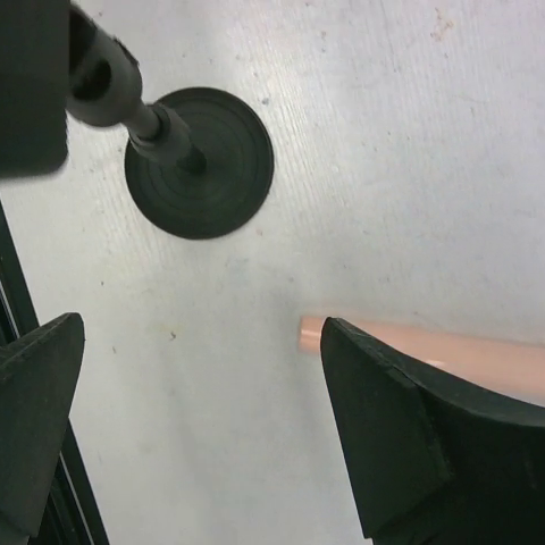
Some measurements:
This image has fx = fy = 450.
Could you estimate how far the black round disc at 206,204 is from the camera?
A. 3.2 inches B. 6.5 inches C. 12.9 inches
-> C.
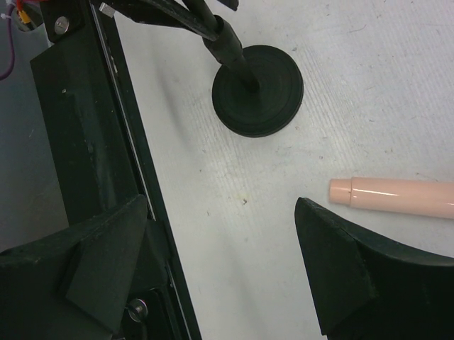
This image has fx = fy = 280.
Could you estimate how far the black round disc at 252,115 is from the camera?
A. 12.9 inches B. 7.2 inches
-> A.
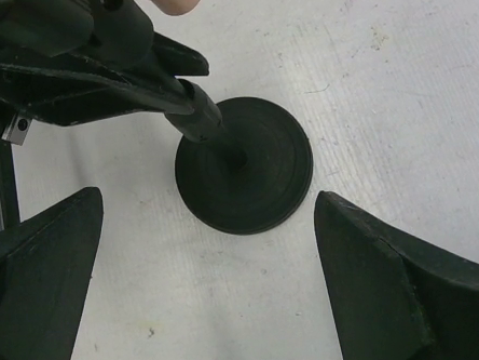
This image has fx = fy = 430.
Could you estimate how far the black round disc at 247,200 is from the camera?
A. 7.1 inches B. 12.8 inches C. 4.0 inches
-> B.
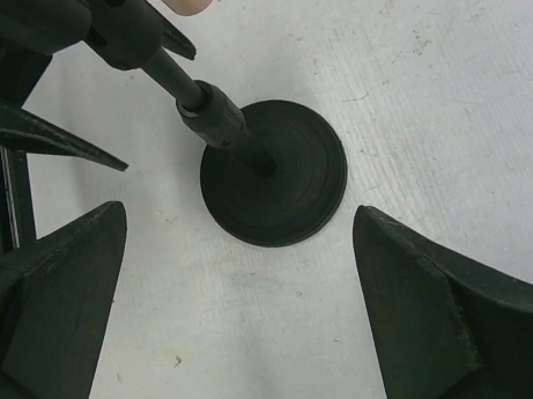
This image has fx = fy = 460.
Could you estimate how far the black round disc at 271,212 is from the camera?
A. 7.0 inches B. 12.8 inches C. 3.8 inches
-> B.
